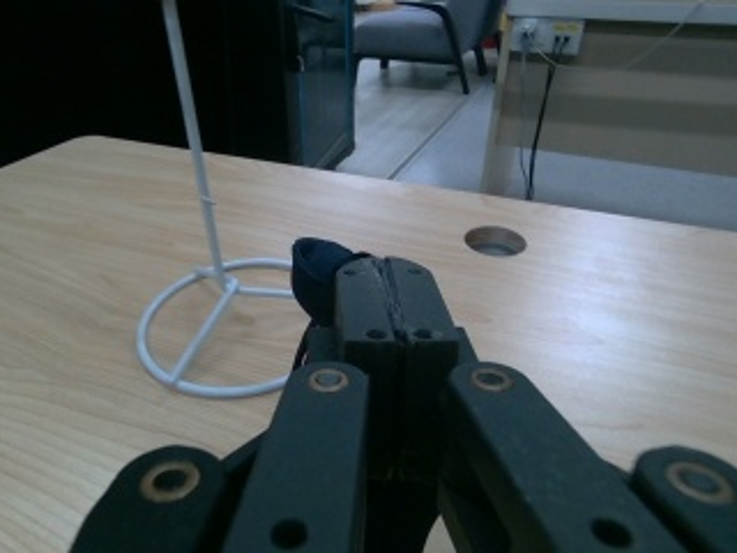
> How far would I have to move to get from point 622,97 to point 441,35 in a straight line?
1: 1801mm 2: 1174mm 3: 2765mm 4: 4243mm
1
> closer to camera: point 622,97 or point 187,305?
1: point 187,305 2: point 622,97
1
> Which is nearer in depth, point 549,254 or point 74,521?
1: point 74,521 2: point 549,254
1
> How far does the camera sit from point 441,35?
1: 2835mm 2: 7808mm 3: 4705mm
1
